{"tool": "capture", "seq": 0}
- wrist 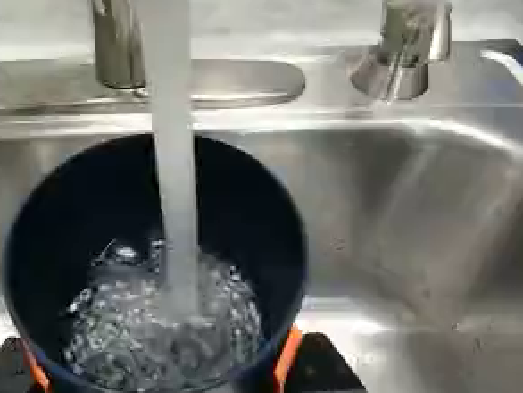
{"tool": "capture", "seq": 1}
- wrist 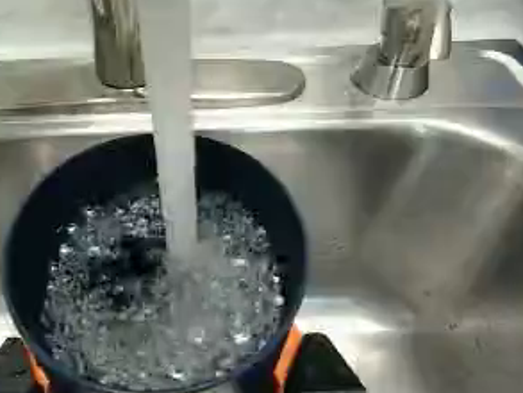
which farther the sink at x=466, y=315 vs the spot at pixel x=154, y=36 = sink at x=466, y=315
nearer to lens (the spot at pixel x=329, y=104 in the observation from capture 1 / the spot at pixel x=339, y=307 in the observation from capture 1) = spot at pixel x=329, y=104 in the observation from capture 1
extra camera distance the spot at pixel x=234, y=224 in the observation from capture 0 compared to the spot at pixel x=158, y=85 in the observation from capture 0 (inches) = 1.5
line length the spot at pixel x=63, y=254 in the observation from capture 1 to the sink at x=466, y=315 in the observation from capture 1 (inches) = 13.6
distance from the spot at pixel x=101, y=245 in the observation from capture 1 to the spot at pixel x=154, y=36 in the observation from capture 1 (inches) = 2.7
